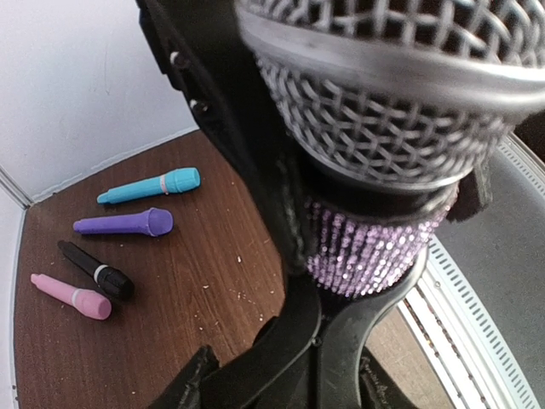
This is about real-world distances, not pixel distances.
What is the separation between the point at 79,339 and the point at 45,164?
0.481 m

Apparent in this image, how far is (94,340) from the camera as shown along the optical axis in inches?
14.89

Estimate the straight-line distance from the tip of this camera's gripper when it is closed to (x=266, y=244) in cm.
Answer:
36.9

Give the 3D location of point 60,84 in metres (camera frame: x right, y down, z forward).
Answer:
(-0.486, -0.285, 0.464)

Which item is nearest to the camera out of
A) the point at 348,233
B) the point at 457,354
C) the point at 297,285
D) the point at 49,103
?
the point at 348,233

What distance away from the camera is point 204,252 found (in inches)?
18.17

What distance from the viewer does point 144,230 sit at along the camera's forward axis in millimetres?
461

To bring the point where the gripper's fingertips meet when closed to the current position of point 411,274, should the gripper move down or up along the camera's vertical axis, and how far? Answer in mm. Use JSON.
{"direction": "up", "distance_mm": 35}

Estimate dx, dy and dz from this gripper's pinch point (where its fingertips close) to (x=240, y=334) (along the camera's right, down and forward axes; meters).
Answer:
(-0.057, 0.119, 0.288)

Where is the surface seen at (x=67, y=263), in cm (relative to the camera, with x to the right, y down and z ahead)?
(-42.9, 10.1, 46.5)

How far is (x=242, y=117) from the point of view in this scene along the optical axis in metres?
0.048

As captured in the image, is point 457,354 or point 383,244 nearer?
point 383,244

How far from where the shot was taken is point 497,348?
31.6 cm

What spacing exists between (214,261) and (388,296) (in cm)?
40.1

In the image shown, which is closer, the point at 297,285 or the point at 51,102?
the point at 297,285

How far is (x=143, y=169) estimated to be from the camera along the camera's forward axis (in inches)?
23.31

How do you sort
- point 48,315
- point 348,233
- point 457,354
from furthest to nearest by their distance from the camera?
point 48,315 → point 457,354 → point 348,233

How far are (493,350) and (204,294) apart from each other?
457 mm

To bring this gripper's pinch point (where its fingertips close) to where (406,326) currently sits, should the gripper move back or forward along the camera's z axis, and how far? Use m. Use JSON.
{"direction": "forward", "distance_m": 0.270}

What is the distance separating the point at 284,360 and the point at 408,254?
0.042 m

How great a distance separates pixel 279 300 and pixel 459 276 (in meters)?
0.290

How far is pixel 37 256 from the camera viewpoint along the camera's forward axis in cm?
48.2

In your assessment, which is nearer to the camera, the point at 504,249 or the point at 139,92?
the point at 504,249

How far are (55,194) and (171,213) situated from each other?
0.384 metres

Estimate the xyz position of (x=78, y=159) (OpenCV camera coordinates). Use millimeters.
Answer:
(-530, -141, 621)

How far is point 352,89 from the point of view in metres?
0.033

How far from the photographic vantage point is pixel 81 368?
34.9cm
